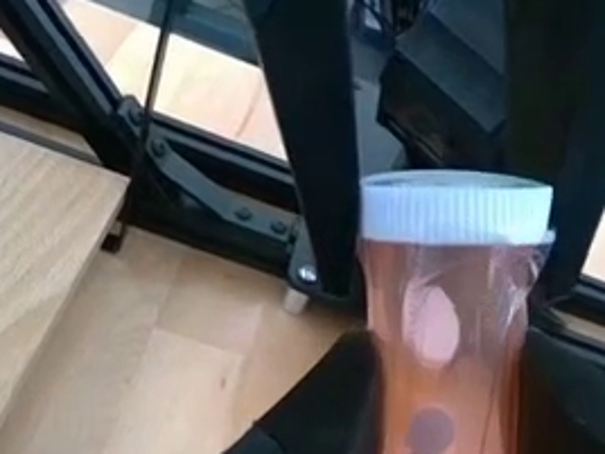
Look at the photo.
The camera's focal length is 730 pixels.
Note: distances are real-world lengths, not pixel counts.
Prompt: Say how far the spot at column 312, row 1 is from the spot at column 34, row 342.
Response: Best guess: 23 cm.

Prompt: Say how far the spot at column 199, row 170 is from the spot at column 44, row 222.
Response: Best guess: 12 cm.

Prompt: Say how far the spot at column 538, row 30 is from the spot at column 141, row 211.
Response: Best guess: 31 cm.

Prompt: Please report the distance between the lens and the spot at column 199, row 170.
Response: I'd estimate 43 cm.

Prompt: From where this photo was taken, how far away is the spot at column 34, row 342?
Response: 28 cm from the camera.

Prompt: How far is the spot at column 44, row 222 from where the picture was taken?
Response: Depth: 33 cm.

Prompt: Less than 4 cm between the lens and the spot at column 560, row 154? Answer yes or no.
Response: No.

